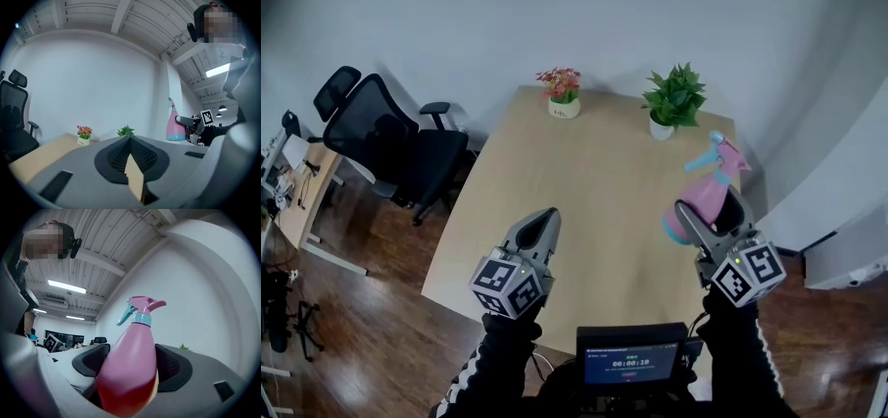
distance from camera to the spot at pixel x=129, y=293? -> 1.93 meters
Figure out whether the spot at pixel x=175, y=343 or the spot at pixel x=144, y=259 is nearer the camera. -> the spot at pixel x=175, y=343
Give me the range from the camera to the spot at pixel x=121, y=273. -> 2.06 meters
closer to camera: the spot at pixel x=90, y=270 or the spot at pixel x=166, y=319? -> the spot at pixel x=166, y=319
